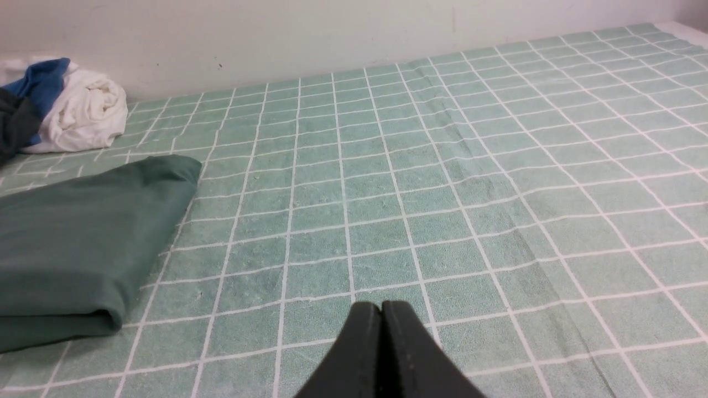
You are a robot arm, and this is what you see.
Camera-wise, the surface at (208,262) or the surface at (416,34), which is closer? surface at (208,262)
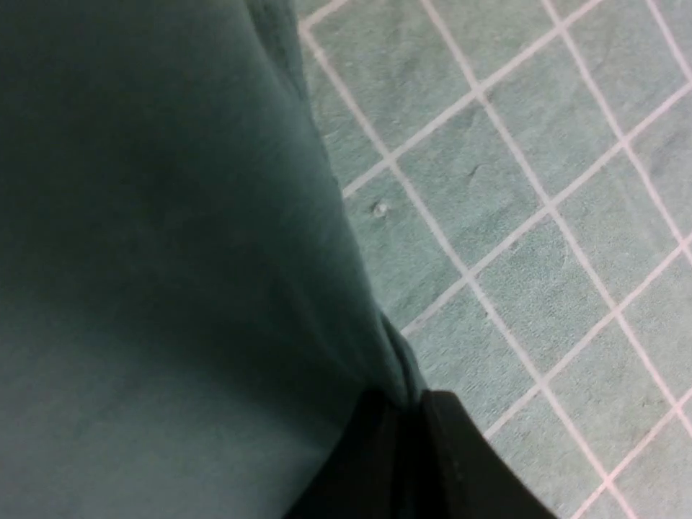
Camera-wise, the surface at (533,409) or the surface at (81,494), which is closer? surface at (81,494)
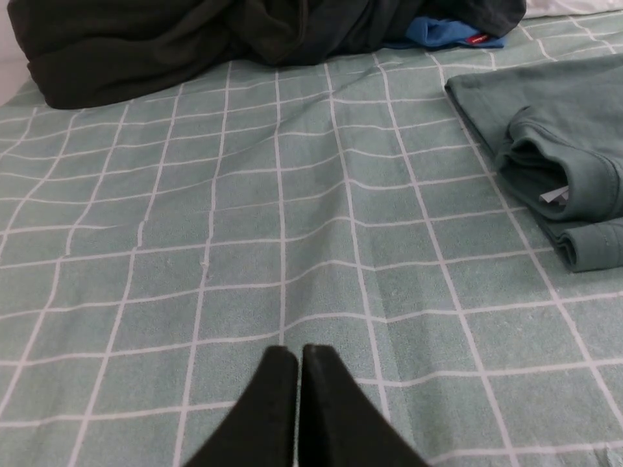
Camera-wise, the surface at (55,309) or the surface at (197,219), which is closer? surface at (55,309)
